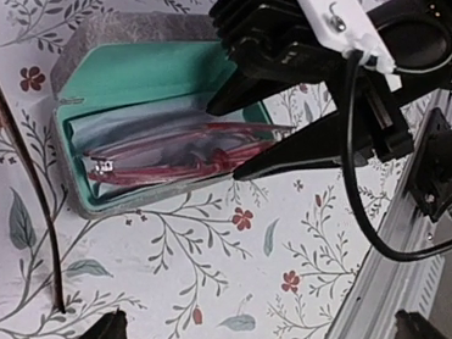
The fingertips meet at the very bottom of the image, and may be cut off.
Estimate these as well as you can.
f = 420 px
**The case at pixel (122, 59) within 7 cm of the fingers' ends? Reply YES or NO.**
NO

